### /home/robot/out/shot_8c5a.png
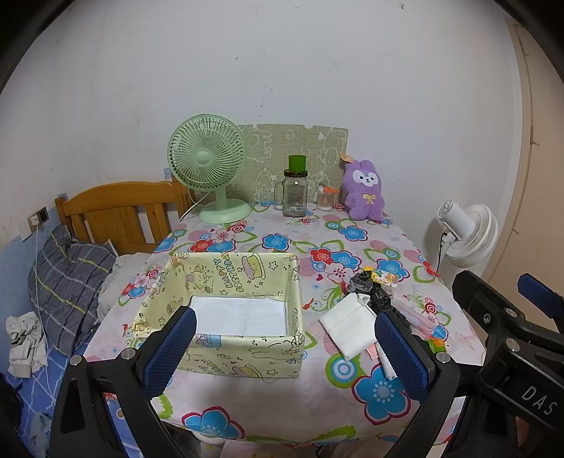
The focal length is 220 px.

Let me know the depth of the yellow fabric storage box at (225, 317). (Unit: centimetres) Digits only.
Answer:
32.5
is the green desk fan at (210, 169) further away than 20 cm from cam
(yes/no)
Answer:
Yes
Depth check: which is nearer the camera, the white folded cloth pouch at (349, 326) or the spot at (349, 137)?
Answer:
white folded cloth pouch at (349, 326)
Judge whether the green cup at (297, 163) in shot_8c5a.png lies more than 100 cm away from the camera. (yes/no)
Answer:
No
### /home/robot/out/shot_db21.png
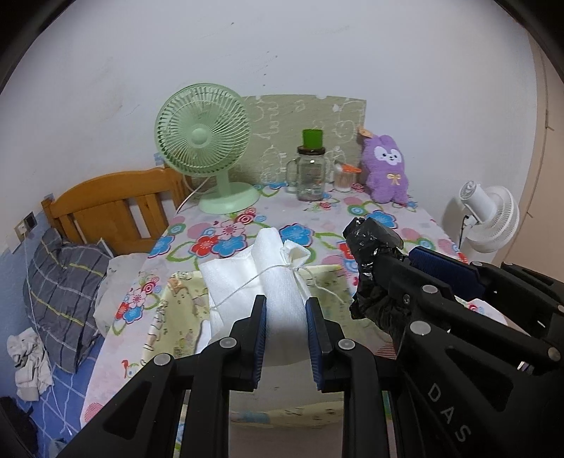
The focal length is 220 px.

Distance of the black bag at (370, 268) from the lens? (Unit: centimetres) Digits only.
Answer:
12.2
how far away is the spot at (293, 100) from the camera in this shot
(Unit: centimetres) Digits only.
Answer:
52.1
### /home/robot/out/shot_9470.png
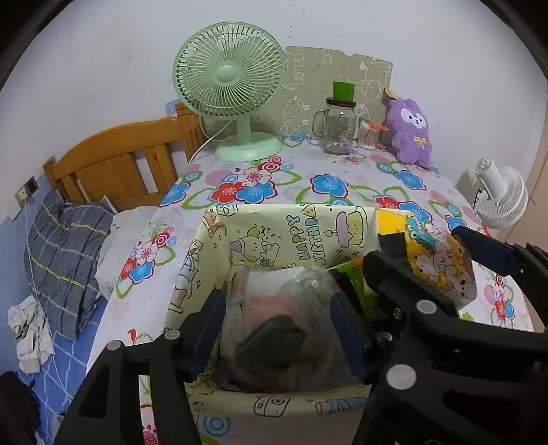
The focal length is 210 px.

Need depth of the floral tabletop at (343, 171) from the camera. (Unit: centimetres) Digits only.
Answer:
42.2
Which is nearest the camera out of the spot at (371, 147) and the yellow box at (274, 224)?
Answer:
yellow box at (274, 224)
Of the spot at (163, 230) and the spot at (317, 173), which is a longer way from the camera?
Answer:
spot at (317, 173)
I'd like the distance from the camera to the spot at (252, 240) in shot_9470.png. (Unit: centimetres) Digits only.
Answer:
19.9
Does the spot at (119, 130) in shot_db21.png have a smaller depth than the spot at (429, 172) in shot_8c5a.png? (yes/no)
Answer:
Yes
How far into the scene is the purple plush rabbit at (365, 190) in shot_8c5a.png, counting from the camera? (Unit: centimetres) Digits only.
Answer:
64.1
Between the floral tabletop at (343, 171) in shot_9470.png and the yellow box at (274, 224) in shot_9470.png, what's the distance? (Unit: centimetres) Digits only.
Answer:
30.8
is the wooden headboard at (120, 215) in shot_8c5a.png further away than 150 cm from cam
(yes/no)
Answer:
No
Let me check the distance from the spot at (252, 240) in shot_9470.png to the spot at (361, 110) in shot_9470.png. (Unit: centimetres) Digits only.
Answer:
57.1
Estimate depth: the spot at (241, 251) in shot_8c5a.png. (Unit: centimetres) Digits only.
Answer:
50.8
